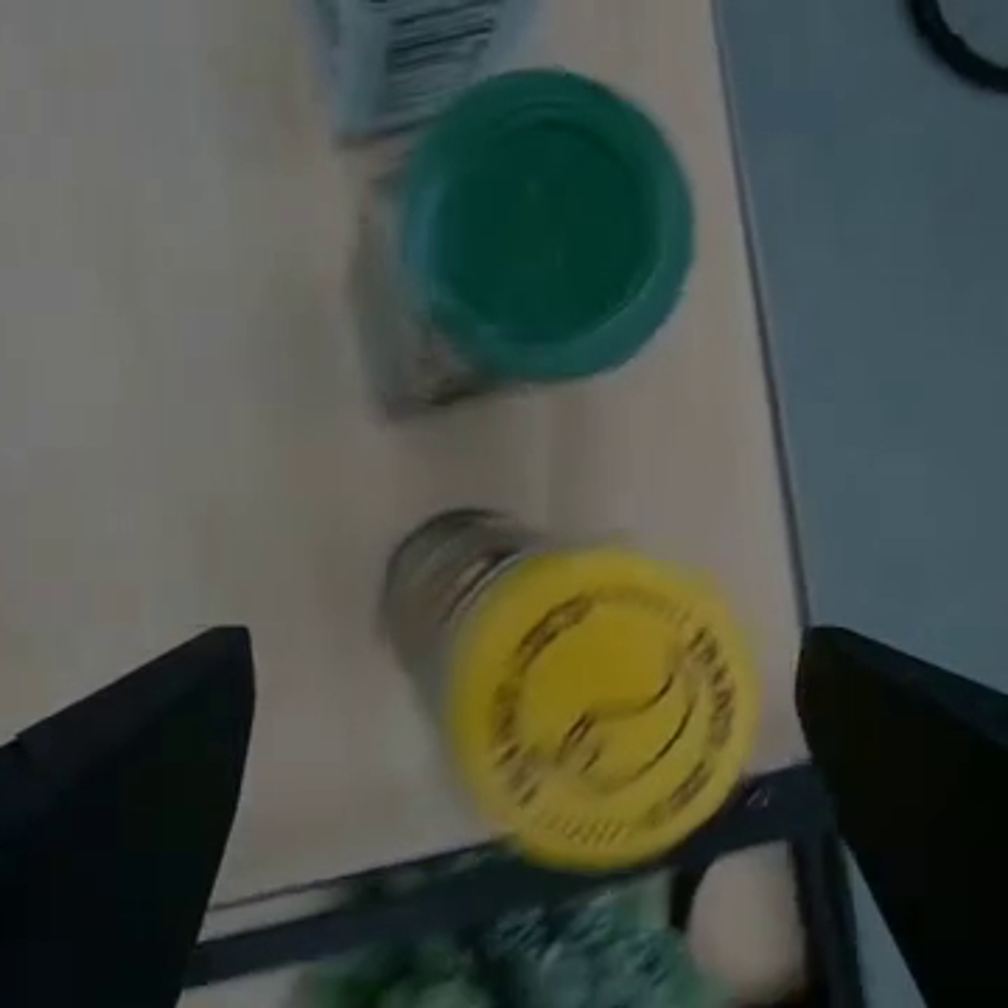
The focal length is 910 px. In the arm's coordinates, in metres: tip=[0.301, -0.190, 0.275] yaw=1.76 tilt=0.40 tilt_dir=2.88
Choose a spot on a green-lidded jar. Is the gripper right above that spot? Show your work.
Green-lidded jar: at (536, 228)
Spot straight below the gripper: (476, 631)
Error right in the picture ≈ 0.007 m
Error up in the picture ≈ 0.059 m
Picture right, in the arm's axes = (cos(yaw), sin(yaw)) = (cos(1.76), sin(1.76)) = (-0.188, 0.982)
Picture up, in the arm's axes = (-sin(yaw), cos(yaw)) = (-0.982, -0.188)
Move = error right × picture right + error up × picture up = 0.007 × (-0.188, 0.982) + 0.059 × (-0.982, -0.188) = (-0.059, -0.004) m
New position = tip + move = (0.301, -0.190) + (-0.059, -0.004) = (0.242, -0.194) m
Distance to move = √((-0.059)² + (-0.004)²) = 0.059 m
Lined up (within 0.02 m)? 0.059 ≥ 0.02, so no
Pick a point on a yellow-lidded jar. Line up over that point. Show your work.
Yellow-lidded jar: at (600, 698)
Spot straight below the gripper: (476, 631)
Error right in the picture ≈ 0.019 m
Error up in the picture ≈ -0.010 m
Picture right, in the arm's axes = (cos(yaw), sin(yaw)) = (cos(1.76), sin(1.76)) = (-0.188, 0.982)
Picture up, in the arm's axes = (-sin(yaw), cos(yaw)) = (-0.982, -0.188)
Move = error right × picture right + error up × picture up = 0.019 × (-0.188, 0.982) + (-0.010) × (-0.982, -0.188) = (0.006, 0.021) m
New position = tip + move = (0.301, -0.190) + (0.006, 0.021) = (0.307, -0.169) m
Distance to move = √(0.006² + 0.021²) = 0.022 m
Lined up before moving (within 0.02 m)? 0.022 ≥ 0.02, so no
